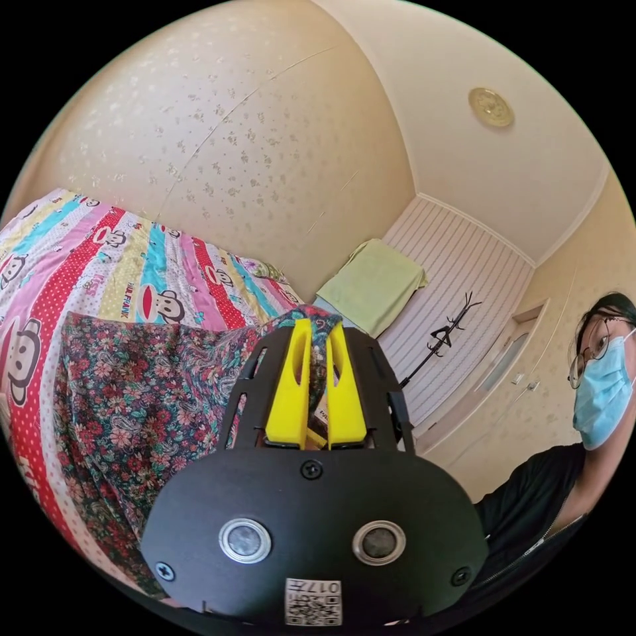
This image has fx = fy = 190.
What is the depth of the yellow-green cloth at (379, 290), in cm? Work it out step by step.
True size: about 82.5 cm
Endpoints: (347, 261), (401, 310)
Size in the image = sqrt((401 - 347)^2 + (310 - 261)^2) = 73 px
Distance = focal length * true size / size in the image = 190 * 82.5 / 73 = 214.7 cm
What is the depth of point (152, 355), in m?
0.291
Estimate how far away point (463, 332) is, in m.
1.701
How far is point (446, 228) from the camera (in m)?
1.806
